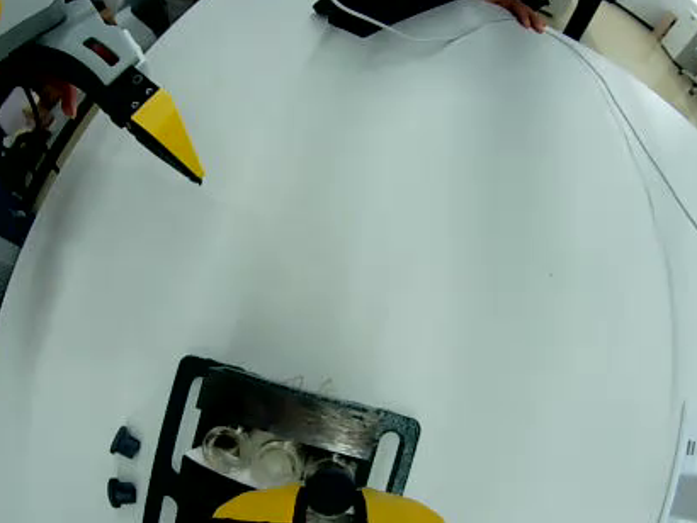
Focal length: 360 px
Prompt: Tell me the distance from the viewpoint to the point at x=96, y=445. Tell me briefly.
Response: Seen from the camera, the point at x=96, y=445 lies at a depth of 155 millimeters.

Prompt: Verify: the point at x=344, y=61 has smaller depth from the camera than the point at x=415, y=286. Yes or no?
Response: no

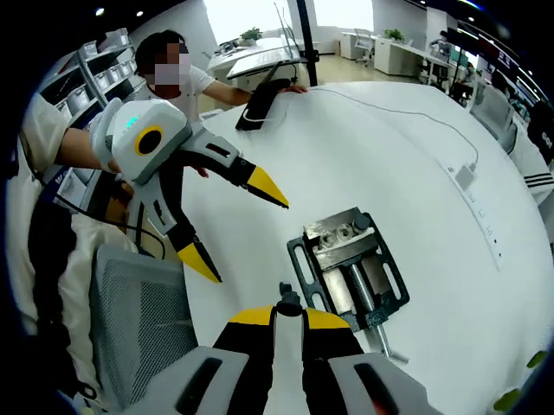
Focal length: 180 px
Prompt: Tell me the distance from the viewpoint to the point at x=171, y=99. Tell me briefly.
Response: Seen from the camera, the point at x=171, y=99 lies at a depth of 514 millimeters.

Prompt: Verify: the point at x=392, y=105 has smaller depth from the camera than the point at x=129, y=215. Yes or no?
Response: yes

